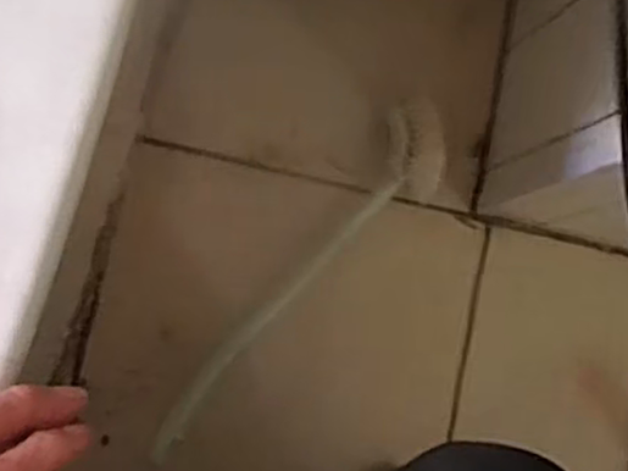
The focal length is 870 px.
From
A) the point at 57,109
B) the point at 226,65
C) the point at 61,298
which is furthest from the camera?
the point at 226,65

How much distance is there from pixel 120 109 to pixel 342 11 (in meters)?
0.232

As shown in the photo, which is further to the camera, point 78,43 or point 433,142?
point 433,142

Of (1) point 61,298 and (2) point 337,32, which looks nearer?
(1) point 61,298

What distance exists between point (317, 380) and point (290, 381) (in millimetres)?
24

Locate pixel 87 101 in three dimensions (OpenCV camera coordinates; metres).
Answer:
(-0.097, -0.057, 0.368)

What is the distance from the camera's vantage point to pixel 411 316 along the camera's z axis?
2.572 feet

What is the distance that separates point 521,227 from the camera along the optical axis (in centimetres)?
78.5

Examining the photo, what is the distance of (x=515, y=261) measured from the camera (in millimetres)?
785

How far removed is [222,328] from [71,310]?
0.131m

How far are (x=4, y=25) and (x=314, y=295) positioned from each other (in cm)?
45.3

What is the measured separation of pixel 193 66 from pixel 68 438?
528 mm

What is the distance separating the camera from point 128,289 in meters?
0.746

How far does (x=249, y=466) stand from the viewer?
757 millimetres

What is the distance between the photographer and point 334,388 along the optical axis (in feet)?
2.543

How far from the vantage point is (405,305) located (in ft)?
2.572

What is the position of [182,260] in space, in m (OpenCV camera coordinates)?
(-0.116, 0.022, 0.761)

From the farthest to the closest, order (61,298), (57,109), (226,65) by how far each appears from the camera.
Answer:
(226,65) → (61,298) → (57,109)

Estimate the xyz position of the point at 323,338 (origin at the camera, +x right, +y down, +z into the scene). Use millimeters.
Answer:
(9, 92, 776)

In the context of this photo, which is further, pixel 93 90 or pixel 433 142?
pixel 433 142

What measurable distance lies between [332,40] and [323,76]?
3.5 cm

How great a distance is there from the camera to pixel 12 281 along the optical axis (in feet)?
1.159

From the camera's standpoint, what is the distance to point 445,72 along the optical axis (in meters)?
0.817
